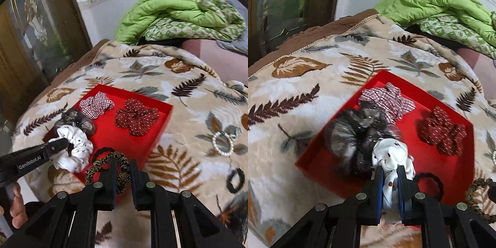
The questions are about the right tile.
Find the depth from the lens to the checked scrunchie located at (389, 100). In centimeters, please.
22.0

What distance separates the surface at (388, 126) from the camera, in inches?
6.4

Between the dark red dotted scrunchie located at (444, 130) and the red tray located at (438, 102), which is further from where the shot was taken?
red tray

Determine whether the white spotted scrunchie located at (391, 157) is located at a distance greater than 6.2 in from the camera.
No

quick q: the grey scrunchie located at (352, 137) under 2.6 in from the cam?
No

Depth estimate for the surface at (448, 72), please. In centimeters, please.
43.2

